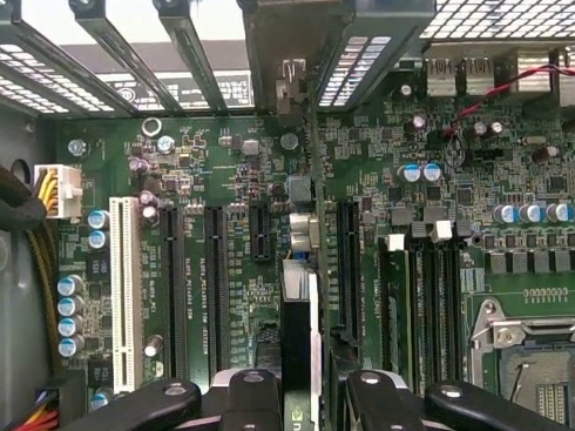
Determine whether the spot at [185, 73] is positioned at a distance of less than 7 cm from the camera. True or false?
False.

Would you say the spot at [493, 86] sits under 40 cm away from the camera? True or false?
True.

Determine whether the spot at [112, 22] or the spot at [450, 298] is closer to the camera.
spot at [112, 22]

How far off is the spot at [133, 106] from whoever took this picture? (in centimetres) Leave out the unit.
19.8

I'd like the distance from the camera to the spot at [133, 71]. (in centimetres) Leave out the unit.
15.2

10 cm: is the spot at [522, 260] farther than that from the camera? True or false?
True.

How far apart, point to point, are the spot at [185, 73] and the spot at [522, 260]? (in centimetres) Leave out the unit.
17.2

